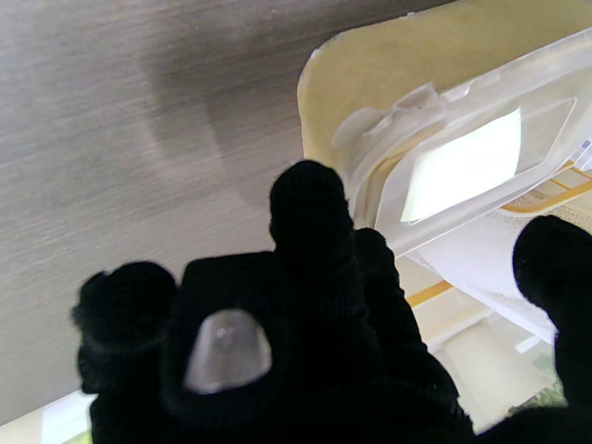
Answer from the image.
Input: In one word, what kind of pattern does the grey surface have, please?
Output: Streaked
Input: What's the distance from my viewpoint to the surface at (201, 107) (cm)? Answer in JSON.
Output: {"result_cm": 13.6}
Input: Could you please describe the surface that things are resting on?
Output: Things are resting on a flat grey surface with fine streaks.
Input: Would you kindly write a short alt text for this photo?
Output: Black gripper fingers reach towards a translucent plastic item and a tan, round-cornered sheet on a grey surface.
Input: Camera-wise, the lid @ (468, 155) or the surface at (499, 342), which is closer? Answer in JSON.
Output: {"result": "lid @ (468, 155)"}
